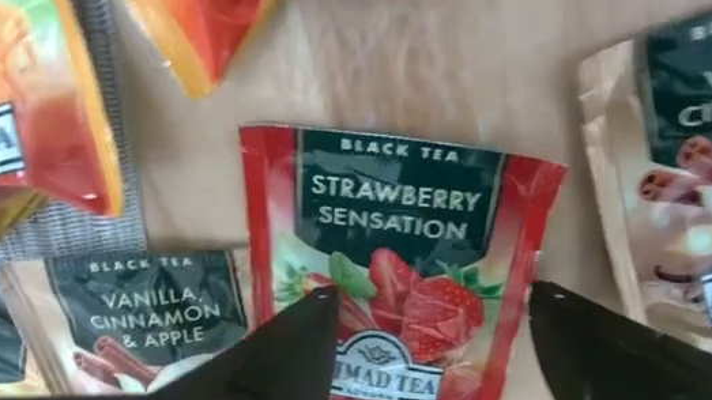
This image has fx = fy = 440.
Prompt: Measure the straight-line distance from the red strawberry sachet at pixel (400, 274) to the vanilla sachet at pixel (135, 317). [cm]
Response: About 6.2 centimeters, straight-line.

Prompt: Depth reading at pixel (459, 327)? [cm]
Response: I'd say 9.5 centimeters.

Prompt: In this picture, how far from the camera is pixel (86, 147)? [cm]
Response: Its depth is about 8.3 centimeters.

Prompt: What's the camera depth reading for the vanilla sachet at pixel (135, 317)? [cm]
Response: Somewhere near 10.4 centimeters.

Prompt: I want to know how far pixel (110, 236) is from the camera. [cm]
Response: The depth is 9.9 centimeters.

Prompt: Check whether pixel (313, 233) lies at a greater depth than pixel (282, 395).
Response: Yes

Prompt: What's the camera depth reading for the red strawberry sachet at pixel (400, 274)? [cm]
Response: 9.1 centimeters or so.

